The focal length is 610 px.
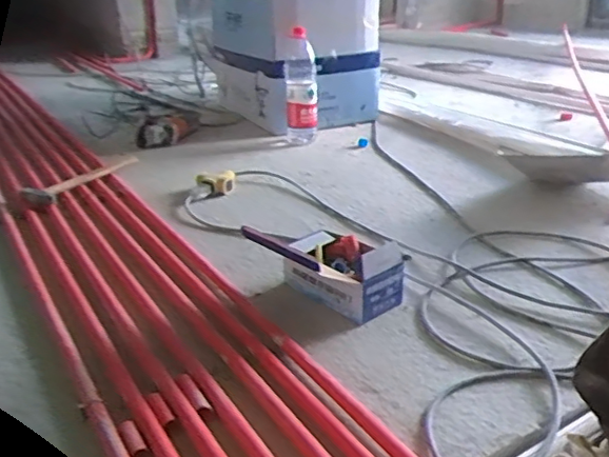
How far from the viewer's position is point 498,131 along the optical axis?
1682mm

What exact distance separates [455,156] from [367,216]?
50.8cm

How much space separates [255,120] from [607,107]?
1.11 m

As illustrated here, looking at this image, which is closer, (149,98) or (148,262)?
(148,262)

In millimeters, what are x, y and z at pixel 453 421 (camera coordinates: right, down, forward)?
(174, 226, 715)

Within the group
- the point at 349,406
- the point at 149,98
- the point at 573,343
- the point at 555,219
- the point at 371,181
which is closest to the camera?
the point at 349,406

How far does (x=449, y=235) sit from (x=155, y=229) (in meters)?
0.59

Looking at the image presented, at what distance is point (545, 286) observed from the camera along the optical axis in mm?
1003

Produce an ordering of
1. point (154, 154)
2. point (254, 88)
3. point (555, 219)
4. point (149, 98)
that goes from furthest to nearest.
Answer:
point (149, 98), point (254, 88), point (154, 154), point (555, 219)

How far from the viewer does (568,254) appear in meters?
1.09

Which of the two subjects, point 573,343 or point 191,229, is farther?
point 191,229

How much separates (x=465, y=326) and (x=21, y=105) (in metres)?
1.71

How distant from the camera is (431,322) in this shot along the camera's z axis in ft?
3.03

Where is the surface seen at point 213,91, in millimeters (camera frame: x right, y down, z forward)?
(-356, -537, 2394)

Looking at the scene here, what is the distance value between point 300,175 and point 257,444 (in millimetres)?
956

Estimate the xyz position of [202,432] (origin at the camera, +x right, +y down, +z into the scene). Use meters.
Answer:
(-0.117, 0.234, 0.704)

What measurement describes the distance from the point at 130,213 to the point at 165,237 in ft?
0.52

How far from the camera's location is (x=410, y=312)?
94.6 cm

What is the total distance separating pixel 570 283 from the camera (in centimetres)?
101.6

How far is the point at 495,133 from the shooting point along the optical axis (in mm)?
1679

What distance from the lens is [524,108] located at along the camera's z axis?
6.934 feet

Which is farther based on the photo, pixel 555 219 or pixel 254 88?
pixel 254 88

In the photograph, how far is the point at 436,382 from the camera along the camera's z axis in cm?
78.8
